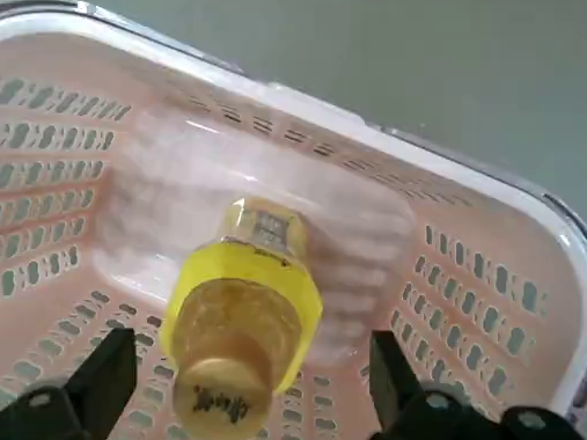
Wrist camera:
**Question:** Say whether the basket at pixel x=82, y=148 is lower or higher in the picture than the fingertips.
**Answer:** Higher.

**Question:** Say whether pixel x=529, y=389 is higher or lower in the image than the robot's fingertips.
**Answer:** Lower.

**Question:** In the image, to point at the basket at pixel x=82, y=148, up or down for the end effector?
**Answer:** Up.

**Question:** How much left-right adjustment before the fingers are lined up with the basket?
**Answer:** 11.9 cm to the left.

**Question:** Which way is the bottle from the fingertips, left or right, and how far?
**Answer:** 0.4 cm to the left.

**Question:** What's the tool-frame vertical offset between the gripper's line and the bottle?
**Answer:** 0.9 cm up.

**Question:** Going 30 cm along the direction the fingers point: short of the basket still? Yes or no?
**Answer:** No.

